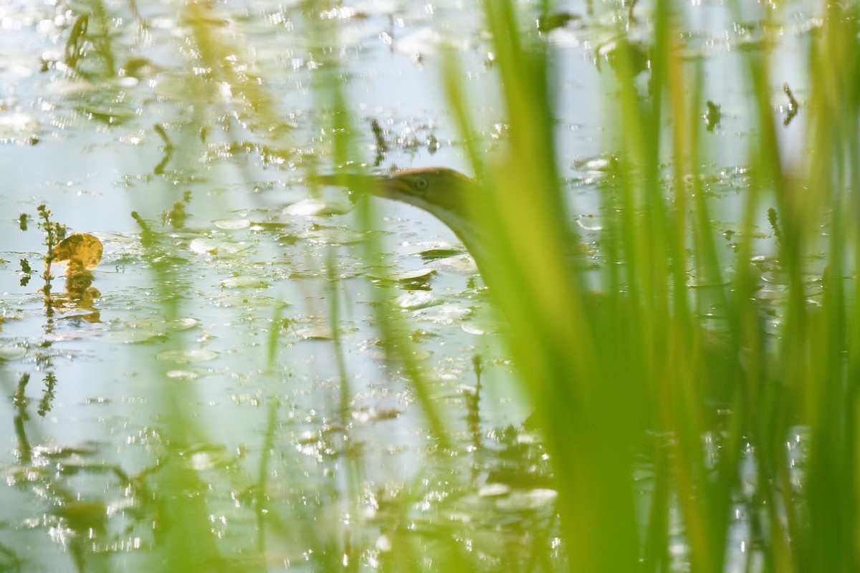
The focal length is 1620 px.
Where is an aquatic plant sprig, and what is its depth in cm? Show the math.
Location: (51, 243)
Edge pixels: (46, 206), (48, 301)
Size in pixels = sqrt((48 - 46)^2 + (301 - 206)^2) = 95 px
Real size: about 6.0 cm
Depth = focal length * real size / size in pixels = 1620 * 6.0 / 95 = 102.3 cm
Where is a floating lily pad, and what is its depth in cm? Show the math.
Location: (318, 207)
Edge pixels: (281, 211), (352, 205)
Size in pixels = sqrt((352 - 281)^2 + (211 - 205)^2) = 71 px
Real size: about 5.0 cm
Depth = focal length * real size / size in pixels = 1620 * 5.0 / 71 = 114.1 cm
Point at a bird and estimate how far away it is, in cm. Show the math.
Location: (482, 249)
Edge pixels: (317, 177), (737, 373)
Size in pixels = sqrt((737 - 317)^2 + (373 - 177)^2) = 463 px
Real size: about 26.7 cm
Depth = focal length * real size / size in pixels = 1620 * 26.7 / 463 = 93.4 cm
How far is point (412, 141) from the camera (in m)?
1.306
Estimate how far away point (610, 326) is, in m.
0.510
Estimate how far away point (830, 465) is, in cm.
54.0
